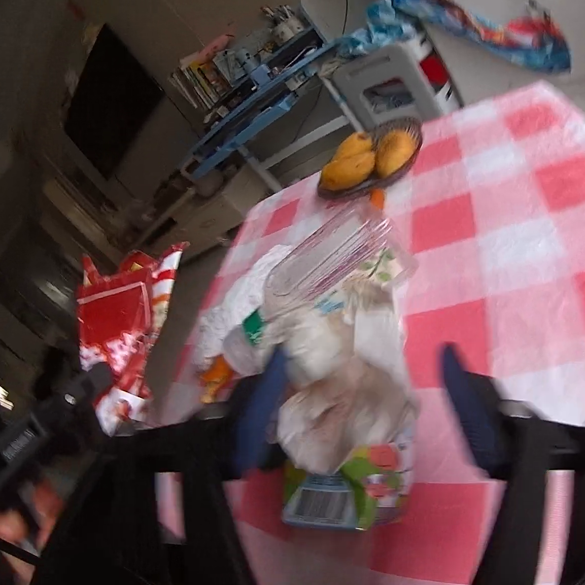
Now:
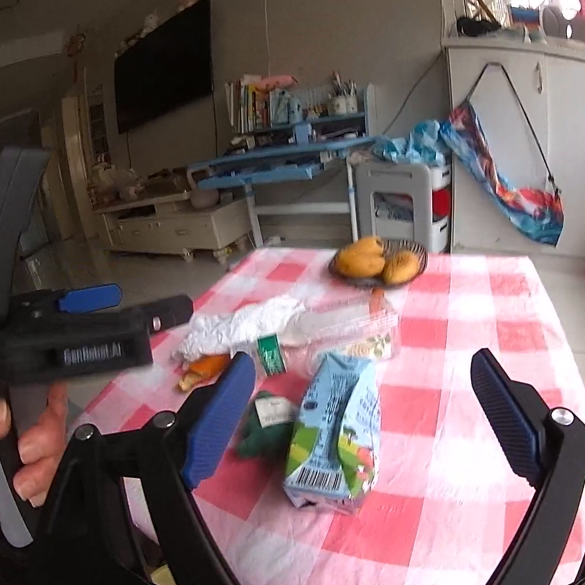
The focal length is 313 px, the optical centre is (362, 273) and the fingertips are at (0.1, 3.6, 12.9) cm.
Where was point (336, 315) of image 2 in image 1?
[322, 249]
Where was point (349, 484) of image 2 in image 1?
[359, 510]
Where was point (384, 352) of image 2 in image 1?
[393, 273]
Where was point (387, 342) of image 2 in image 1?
[389, 258]
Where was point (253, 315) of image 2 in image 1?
[242, 290]
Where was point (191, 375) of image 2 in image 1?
[210, 385]
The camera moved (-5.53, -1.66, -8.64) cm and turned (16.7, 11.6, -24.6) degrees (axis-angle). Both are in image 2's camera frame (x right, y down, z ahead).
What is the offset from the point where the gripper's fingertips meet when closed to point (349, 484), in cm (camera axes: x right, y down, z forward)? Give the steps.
Match in image 1: (359, 510)
Lens distortion: too large to triangulate
Depth ≈ 15.1 cm
Right of the camera ≈ -0.7 cm
Down from the camera ≈ 12.3 cm
Offset = (right, down, depth) - fingertips = (-0.7, 12.3, 15.1) - (0.1, 3.6, 12.9) = (-0.8, 8.7, 2.2) cm
Is that point where the fingertips would close? no
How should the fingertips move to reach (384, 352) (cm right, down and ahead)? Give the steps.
Match in image 1: (393, 273)
Lens distortion: small
Without the rotation = (393, 273) rotated by (-16.7, -11.6, 24.6) degrees = (308, 364)
Parallax in x = 308 - 384 = -76 px
Pixels from centre = 308 - 362 = -54 px
Depth = (focal length × move right - pixels from centre × move ahead) / parallax = (313 × (-5.53) - (-54) × (-8.64)) / (-76) = (-1730.89 - 466.56) / (-76) = -2197.45 / (-76) = 28.9 cm
Right of the camera ≈ 2.1 cm
Down from the camera ≈ 7.6 cm
Offset = (right, down, depth) - fingertips = (2.1, 7.6, 28.9) - (0.1, 3.6, 12.9) = (2.0, 4.0, 16.0) cm
Is that point where the fingertips would close? no
